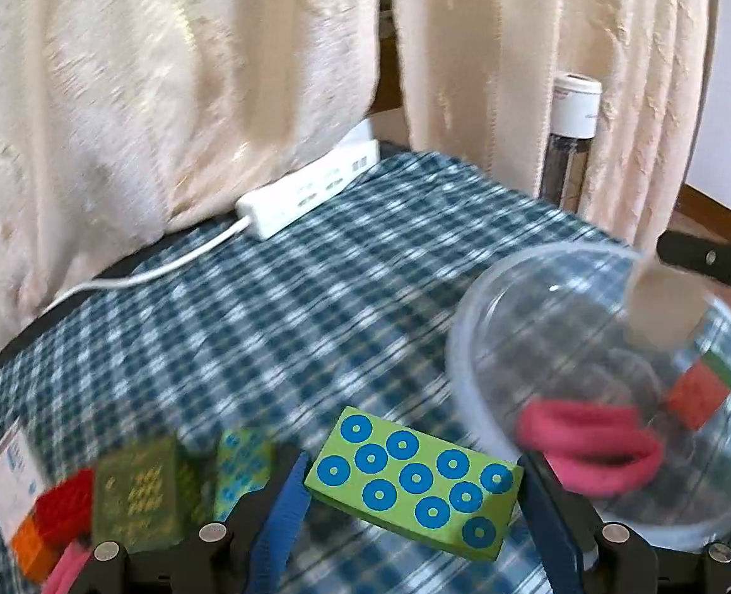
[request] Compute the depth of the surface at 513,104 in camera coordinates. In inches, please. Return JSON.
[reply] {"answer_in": 18.3}
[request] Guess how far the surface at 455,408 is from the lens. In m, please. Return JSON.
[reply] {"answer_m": 0.209}
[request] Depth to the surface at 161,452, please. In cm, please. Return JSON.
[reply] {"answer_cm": 17.6}
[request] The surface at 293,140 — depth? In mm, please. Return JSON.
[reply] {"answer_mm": 344}
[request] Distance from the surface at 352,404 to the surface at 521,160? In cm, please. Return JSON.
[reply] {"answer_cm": 46.2}
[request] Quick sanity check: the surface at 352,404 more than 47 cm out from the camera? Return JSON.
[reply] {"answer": false}
